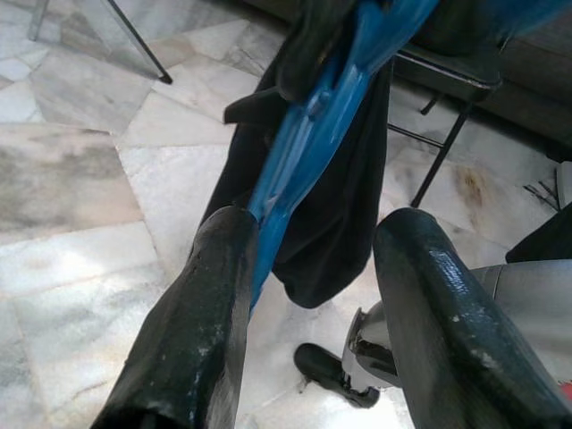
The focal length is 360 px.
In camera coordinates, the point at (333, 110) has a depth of 12 cm.
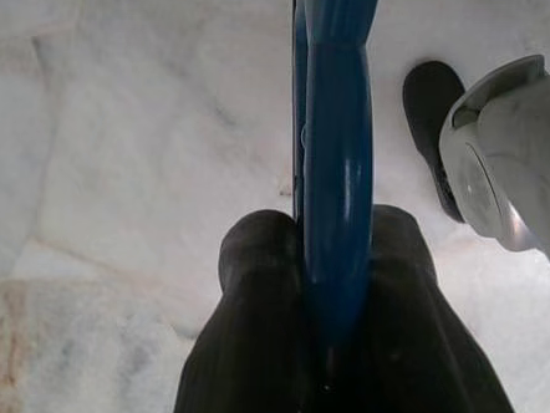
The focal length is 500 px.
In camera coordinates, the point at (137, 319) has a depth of 73 cm.
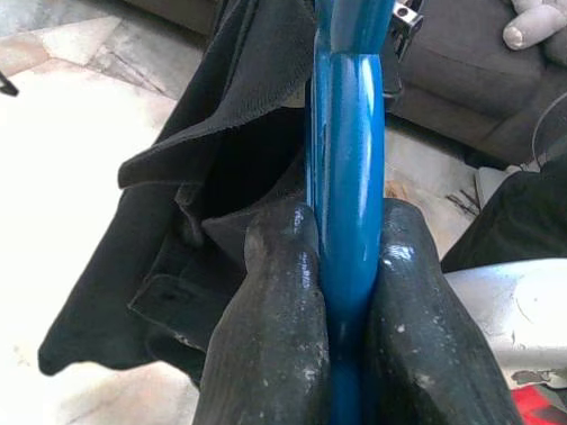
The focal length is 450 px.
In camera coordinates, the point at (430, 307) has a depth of 6 cm.
